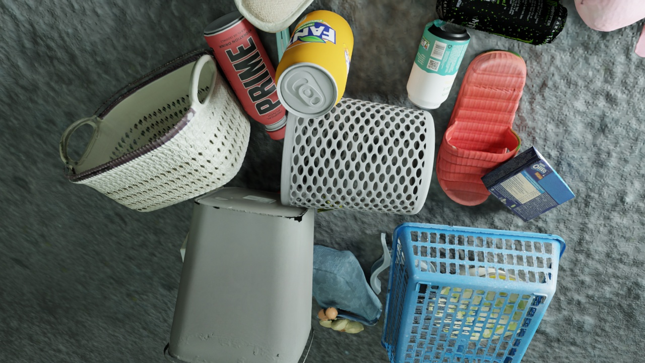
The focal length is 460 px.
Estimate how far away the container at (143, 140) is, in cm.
64.1
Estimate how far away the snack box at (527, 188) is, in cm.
66.4
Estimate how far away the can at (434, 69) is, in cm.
57.8
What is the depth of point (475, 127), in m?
0.612
